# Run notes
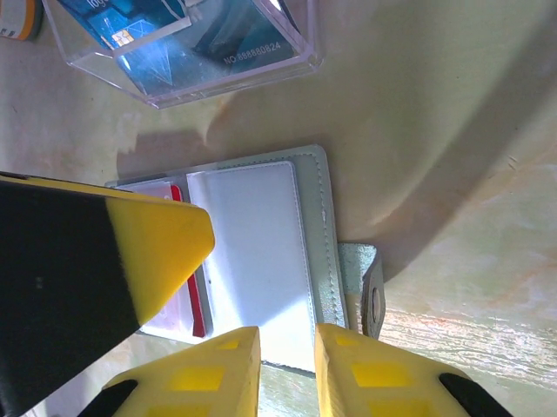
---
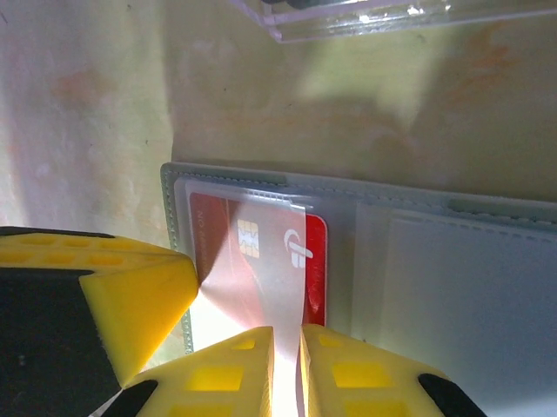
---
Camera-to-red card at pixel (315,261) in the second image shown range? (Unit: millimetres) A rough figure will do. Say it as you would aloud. Ninety-seven millimetres
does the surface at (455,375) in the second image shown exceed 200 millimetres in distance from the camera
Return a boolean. False
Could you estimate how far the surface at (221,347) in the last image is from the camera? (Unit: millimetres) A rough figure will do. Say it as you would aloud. Seventy-seven millimetres
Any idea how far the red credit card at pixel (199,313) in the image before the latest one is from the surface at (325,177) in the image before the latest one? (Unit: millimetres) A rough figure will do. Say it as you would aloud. One hundred five millimetres
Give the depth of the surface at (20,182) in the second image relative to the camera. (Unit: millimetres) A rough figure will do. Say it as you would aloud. Two hundred fifty-eight millimetres
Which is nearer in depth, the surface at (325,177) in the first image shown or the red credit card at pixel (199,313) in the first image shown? The surface at (325,177) in the first image shown
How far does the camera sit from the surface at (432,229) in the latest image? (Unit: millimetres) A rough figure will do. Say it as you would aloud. Seventy-six millimetres
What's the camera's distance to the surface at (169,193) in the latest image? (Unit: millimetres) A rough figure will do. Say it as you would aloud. One hundred thirty-seven millimetres
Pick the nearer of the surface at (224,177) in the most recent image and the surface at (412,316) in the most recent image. The surface at (412,316) in the most recent image
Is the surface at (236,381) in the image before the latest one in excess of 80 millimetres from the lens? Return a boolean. False
